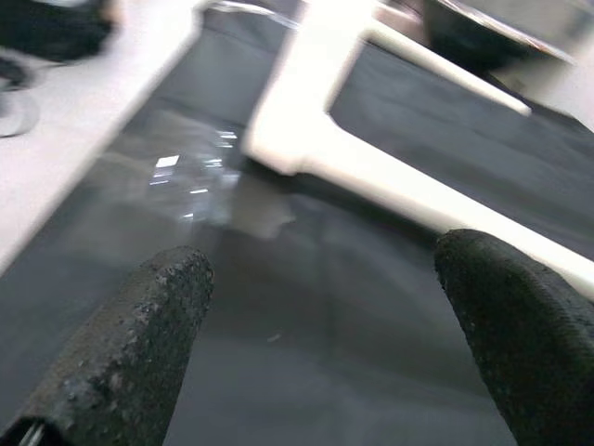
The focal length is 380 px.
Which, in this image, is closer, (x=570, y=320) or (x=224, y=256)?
(x=570, y=320)

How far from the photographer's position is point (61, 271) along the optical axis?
19.0 cm

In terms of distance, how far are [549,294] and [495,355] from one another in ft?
0.061

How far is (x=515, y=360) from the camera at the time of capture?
72 millimetres

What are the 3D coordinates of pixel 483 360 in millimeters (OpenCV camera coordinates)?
(39, 30, 82)

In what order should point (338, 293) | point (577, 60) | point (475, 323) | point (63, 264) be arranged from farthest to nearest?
point (577, 60)
point (338, 293)
point (63, 264)
point (475, 323)

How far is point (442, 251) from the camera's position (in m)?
0.100

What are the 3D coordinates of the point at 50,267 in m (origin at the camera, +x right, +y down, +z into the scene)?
(-0.126, 0.022, 0.190)

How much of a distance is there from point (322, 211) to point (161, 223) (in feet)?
0.423

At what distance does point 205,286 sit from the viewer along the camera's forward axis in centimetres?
9.5

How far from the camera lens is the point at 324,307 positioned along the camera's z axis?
0.792ft

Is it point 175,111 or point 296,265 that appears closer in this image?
point 296,265

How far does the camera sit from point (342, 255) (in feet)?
0.934

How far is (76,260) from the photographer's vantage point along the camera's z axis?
0.649 ft

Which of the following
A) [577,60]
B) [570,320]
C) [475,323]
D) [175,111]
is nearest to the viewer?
[570,320]

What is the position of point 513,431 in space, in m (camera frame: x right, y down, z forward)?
(0.041, 0.040, 0.072)

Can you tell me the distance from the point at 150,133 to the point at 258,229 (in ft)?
0.409

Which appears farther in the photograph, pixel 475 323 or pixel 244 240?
pixel 244 240

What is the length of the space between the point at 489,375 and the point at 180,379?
6.4 cm

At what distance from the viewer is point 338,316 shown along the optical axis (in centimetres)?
24.0

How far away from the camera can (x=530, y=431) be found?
0.068 meters

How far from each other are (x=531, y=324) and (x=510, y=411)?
1.8cm

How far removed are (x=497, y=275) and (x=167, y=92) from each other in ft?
1.143
